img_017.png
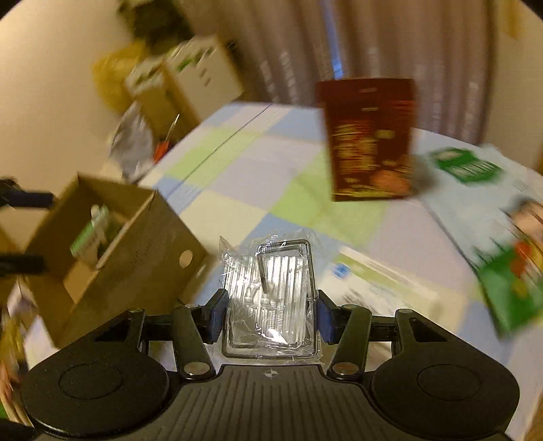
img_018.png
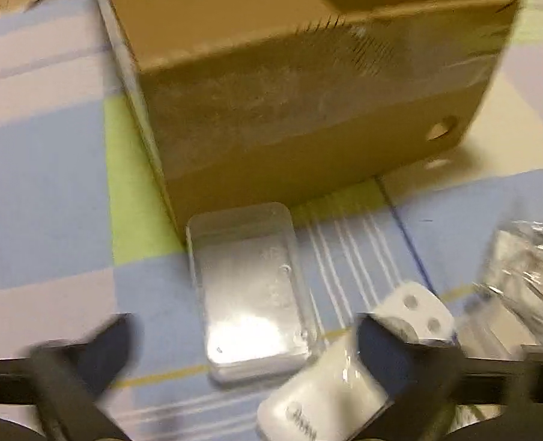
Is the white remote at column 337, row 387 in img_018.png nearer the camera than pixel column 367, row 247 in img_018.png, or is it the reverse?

The white remote at column 337, row 387 in img_018.png is closer to the camera.

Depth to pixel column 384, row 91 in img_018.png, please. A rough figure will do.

I'd say 22 centimeters.

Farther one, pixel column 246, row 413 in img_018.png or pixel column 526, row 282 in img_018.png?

The farther one is pixel column 526, row 282 in img_018.png.

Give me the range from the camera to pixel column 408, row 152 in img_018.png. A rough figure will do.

It's 27 centimeters away.

